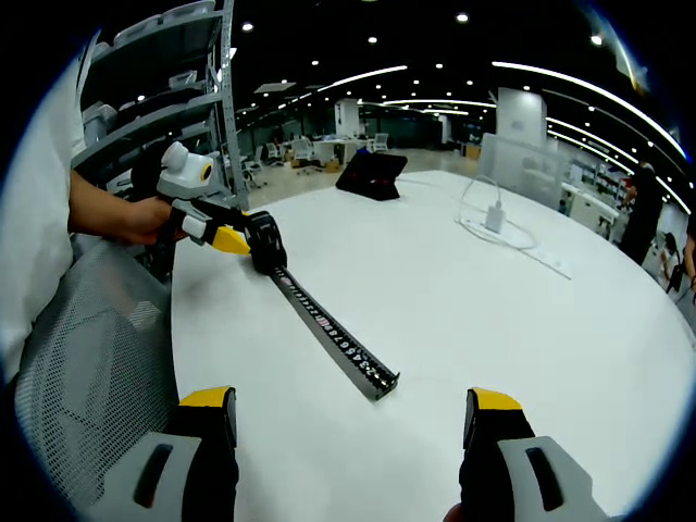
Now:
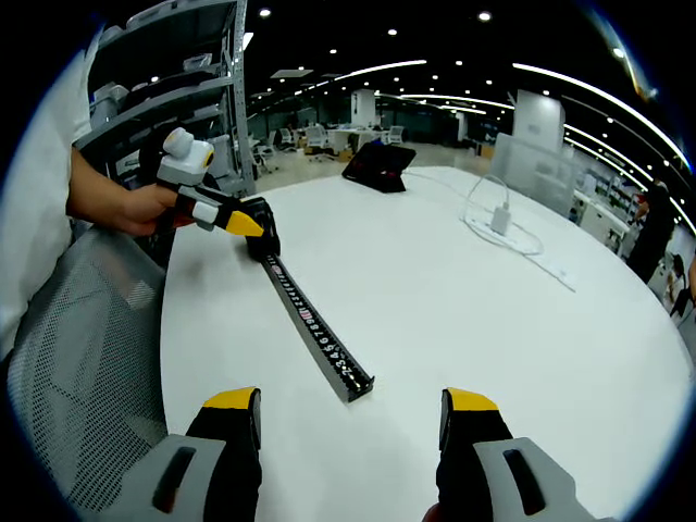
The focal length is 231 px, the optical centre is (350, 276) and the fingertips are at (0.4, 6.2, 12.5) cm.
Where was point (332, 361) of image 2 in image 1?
[356, 363]
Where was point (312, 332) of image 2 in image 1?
[332, 337]
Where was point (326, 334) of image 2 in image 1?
[346, 338]
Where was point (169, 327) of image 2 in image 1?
[181, 342]
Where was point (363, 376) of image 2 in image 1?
[388, 374]
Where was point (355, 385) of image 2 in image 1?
[381, 383]
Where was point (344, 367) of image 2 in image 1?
[368, 367]
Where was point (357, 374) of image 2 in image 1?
[382, 373]
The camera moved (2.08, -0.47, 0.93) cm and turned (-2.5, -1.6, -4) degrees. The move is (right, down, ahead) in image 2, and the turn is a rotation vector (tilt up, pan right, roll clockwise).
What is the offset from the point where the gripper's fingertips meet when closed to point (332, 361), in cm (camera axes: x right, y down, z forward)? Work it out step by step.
Match in image 1: (356, 363)
Lens distortion: small
Without the rotation = (356, 363) rotated by (2.5, 1.6, 4) degrees = (357, 352)
Shift in x = 357 − 332 = 25 px
Pixels from centre = 357 − 350 = 7 px
Depth = (focal length × move right − pixels from centre × move ahead) / shift = (231 × 2.08 − 7 × 0.93) / 25 = (480.48 − 6.51) / 25 = 473.97 / 25 = 19.0 cm
Right of the camera ≈ -1.6 cm
Down from the camera ≈ 7.4 cm
From the fingertips = (right, down, depth) − fingertips = (-1.6, 7.4, 19.0) − (0.4, 6.2, 12.5) = (-2.0, 1.2, 6.5) cm
If I closed now, would that point be between the fingertips? no
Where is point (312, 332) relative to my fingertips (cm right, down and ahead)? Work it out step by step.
Match in image 1: (332, 337)
Lens distortion: small
Without the rotation = (332, 337) rotated by (2.5, 1.6, 4) degrees = (335, 325)
Shift in x = 335 − 312 = 23 px
Pixels from centre = 335 − 350 = -15 px
Depth = (focal length × move right − pixels from centre × move ahead) / shift = (231 × 2.08 − (-15) × 0.93) / 23 = (480.48 − (-13.95)) / 23 = 494.43 / 23 = 21.5 cm
Right of the camera ≈ -3.7 cm
Down from the camera ≈ 5.4 cm
From the fingertips = (right, down, depth) − fingertips = (-3.7, 5.4, 21.5) − (0.4, 6.2, 12.5) = (-4.1, -0.8, 9.0) cm
If I closed now, would that point be between the fingertips? no
